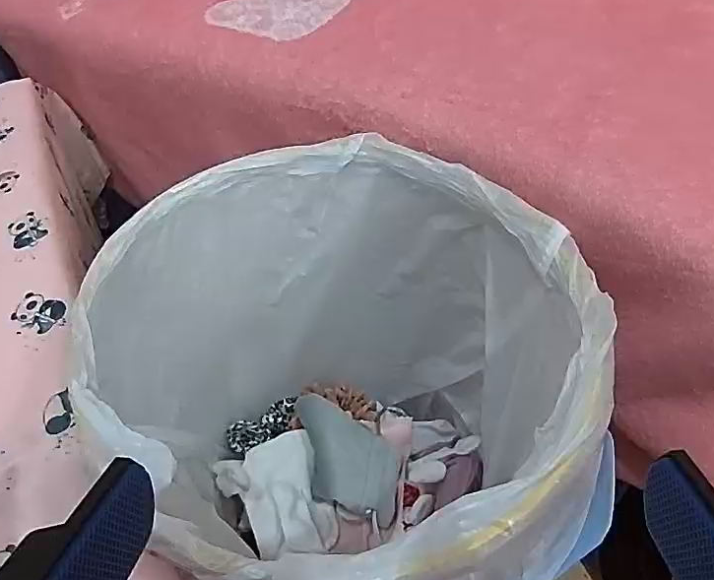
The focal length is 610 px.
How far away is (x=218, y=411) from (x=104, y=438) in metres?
0.197

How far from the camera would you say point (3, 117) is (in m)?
0.468

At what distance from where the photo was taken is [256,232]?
1.214 ft

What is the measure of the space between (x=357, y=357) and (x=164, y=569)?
25.5cm

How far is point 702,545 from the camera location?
0.263 feet

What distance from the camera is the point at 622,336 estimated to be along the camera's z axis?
291mm

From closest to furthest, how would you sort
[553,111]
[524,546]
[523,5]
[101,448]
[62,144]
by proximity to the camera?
1. [524,546]
2. [101,448]
3. [553,111]
4. [523,5]
5. [62,144]

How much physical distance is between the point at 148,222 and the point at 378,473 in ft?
0.677

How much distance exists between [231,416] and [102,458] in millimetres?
214

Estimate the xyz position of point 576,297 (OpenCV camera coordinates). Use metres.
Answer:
(0.096, 0.003, 0.256)

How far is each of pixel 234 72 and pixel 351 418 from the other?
0.814ft

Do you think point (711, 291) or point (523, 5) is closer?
point (711, 291)

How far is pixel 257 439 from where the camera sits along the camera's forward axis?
0.425 metres

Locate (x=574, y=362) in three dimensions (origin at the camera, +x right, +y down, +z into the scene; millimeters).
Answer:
(87, 29, 233)

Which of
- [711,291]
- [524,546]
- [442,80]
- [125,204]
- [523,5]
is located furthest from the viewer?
[125,204]

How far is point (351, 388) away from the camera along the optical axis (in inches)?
18.25

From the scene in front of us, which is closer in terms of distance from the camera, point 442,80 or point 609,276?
point 609,276

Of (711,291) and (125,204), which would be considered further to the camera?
(125,204)

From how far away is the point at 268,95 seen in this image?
0.378 meters

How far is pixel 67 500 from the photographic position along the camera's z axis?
0.225 meters

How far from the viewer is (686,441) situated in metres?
0.288

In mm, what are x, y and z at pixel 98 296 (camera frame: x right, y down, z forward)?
(-128, 3, 285)

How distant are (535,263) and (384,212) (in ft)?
0.349
